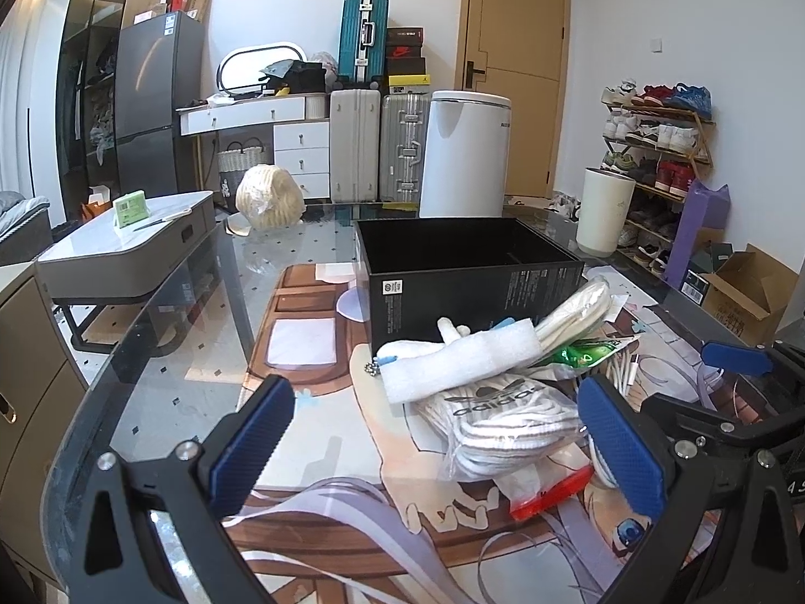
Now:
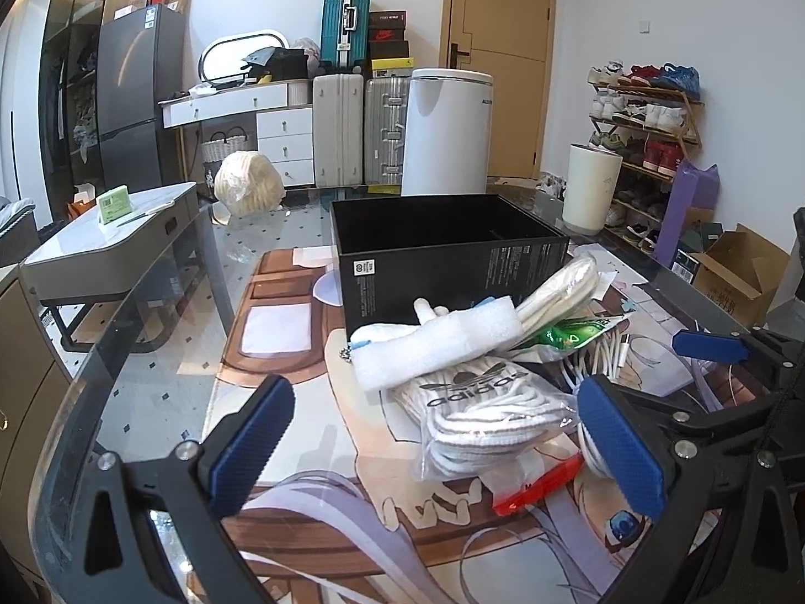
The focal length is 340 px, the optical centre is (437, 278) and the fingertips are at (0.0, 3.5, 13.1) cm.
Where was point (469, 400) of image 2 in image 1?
[491, 410]
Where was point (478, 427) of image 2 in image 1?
[502, 432]
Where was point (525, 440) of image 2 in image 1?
[543, 445]
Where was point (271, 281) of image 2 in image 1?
[294, 295]
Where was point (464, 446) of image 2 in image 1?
[489, 449]
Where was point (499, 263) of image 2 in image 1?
[518, 286]
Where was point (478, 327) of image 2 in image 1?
[501, 347]
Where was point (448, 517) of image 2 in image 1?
[468, 521]
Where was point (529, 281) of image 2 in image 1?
[546, 302]
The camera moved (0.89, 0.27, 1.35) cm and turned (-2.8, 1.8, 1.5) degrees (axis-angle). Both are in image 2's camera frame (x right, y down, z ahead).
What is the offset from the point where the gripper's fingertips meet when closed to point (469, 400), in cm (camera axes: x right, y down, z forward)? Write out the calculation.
In image 1: (491, 410)
Lens distortion: too large to triangulate
Depth ≈ 13.0 cm
Right of the camera ≈ 1.3 cm
Down from the camera ≈ 4.9 cm
Offset = (right, down, depth) - fingertips = (1.3, 4.9, 13.0) - (0.0, 3.5, 13.1) = (1.3, 1.4, -0.1) cm
If I closed now, would that point be between the fingertips? maybe
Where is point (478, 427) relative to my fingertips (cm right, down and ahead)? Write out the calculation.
In image 1: (502, 432)
Lens distortion: too large to triangulate
Depth ≈ 11.5 cm
Right of the camera ≈ 1.5 cm
Down from the camera ≈ 5.4 cm
Offset = (right, down, depth) - fingertips = (1.5, 5.4, 11.5) - (0.0, 3.5, 13.1) = (1.5, 1.9, -1.6) cm
If I closed now, would that point be between the fingertips? maybe
